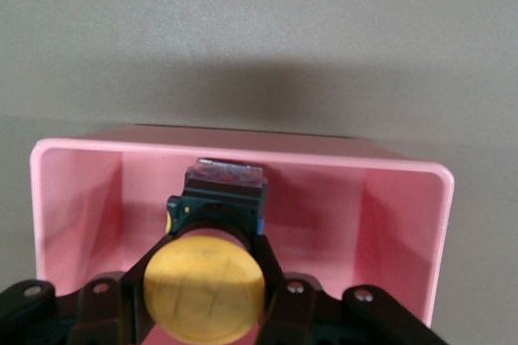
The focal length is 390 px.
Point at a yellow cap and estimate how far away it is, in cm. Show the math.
Position in the image: (204, 285)
Opposite edges: (144, 291), (263, 291)
Span in the image = 263 - 144 = 119 px
Actual span ≈ 3.6 cm
Distance = focal length * actual span / span in the image = 390 * 3.6 / 119 = 11.8 cm
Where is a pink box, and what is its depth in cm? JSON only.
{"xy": [357, 210], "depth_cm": 20.4}
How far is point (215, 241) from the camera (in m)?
0.12
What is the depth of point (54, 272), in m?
0.14
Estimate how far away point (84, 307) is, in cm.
10.1
